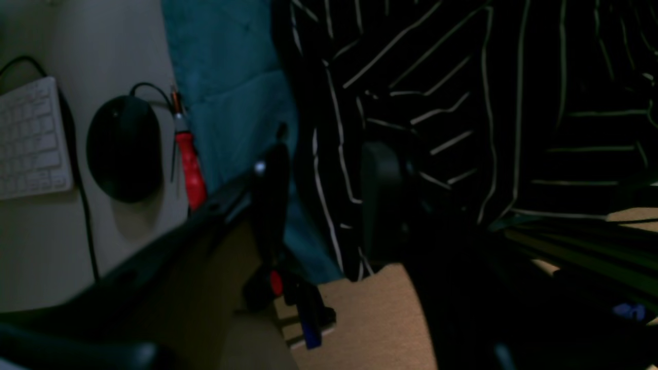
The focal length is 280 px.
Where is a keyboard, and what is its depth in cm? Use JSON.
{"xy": [29, 139], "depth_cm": 30.3}
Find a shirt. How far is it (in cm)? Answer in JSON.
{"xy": [462, 103], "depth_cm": 22.5}
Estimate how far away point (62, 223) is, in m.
0.313
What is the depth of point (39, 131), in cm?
29.9
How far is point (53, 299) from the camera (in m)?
0.317
